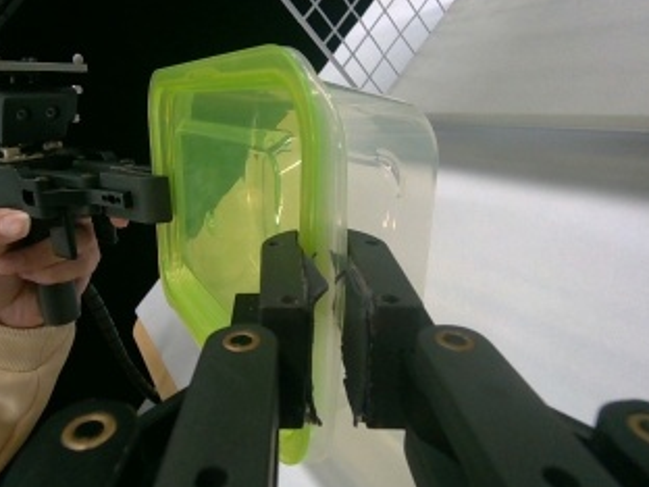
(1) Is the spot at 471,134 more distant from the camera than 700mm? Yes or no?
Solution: No
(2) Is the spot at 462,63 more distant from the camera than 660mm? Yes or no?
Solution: No
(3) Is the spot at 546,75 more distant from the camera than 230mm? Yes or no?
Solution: Yes
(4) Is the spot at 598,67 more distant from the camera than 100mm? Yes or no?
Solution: Yes
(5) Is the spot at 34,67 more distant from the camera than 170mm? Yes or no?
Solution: Yes
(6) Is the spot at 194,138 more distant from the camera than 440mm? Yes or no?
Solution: No
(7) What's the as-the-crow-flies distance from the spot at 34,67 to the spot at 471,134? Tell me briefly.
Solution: 288mm or so.
